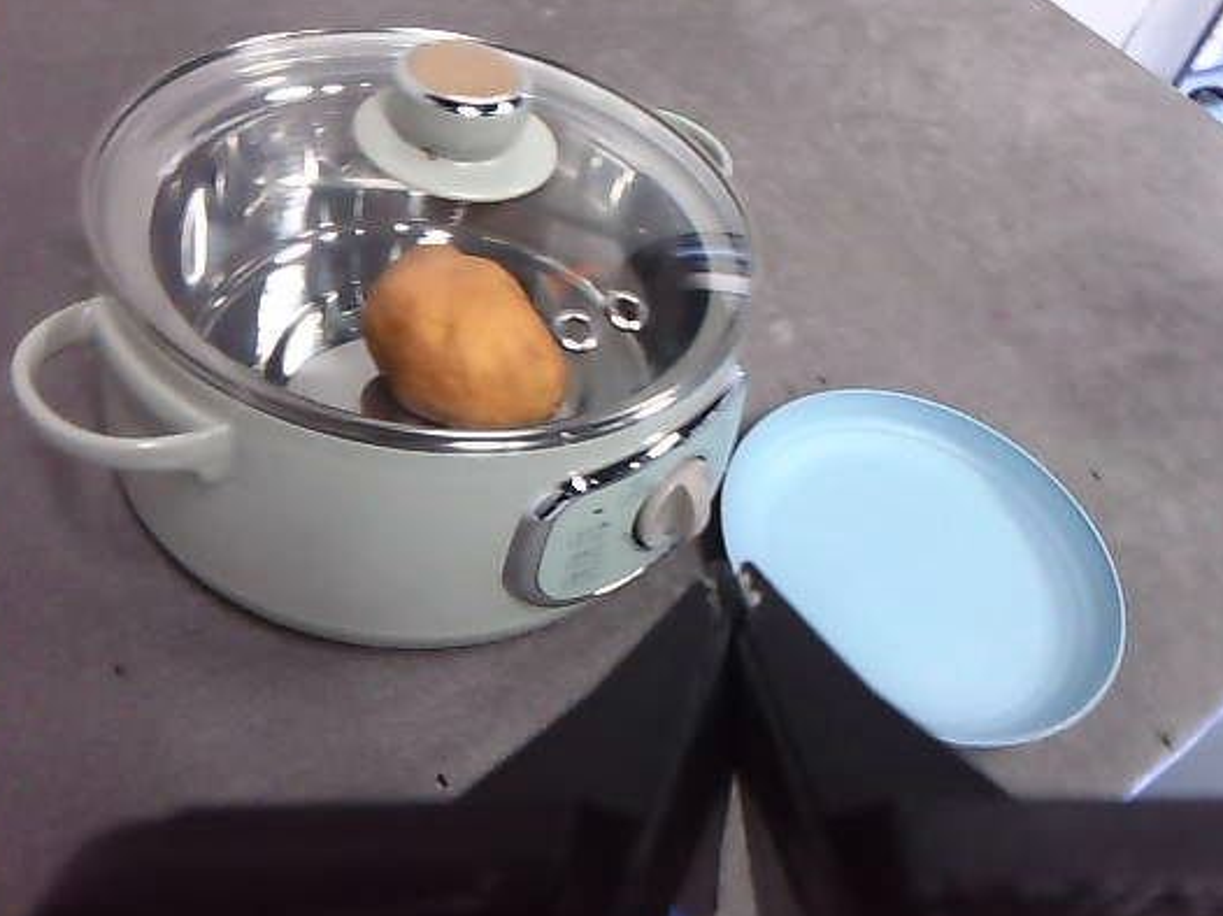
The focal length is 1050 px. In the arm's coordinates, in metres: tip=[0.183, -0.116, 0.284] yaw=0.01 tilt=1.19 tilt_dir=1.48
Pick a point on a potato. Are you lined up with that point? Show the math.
Potato: at (461, 340)
Going straight down, the gripper lands: below the image
Offset right in the image ≈ -0.063 m
Offset up in the image ≈ 0.224 m
Image right, in the arm's axes = (cos(yaw), sin(yaw)) = (cos(0.01), sin(0.01)) = (1.000, 0.010)
Image up, in the arm's axes = (-sin(yaw), cos(yaw)) = (-0.010, 1.000)
Move = offset right × image right + offset up × image up = -0.063 × (1.000, 0.010) + 0.224 × (-0.010, 1.000) = (-0.065, 0.223) m
New position = tip + move = (0.183, -0.116) + (-0.065, 0.223) = (0.118, 0.107) m
Length of the move = √((-0.065)² + 0.223²) = 0.232 m
Lined up (within 0.02 m)? 0.232 ≥ 0.02, so no
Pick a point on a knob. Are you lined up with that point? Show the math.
Knob: at (463, 87)
Going straight down, the gripper lands: below the image
Offset right in the image ≈ -0.073 m
Offset up in the image ≈ 0.249 m
Image right, in the arm's axes = (cos(yaw), sin(yaw)) = (cos(0.01), sin(0.01)) = (1.000, 0.010)
Image up, in the arm's axes = (-sin(yaw), cos(yaw)) = (-0.010, 1.000)
Move = offset right × image right + offset up × image up = -0.073 × (1.000, 0.010) + 0.249 × (-0.010, 1.000) = (-0.075, 0.248) m
New position = tip + move = (0.183, -0.116) + (-0.075, 0.248) = (0.108, 0.132) m
Length of the move = √((-0.075)² + 0.248²) = 0.259 m
Lined up (within 0.02 m)? 0.259 ≥ 0.02, so no
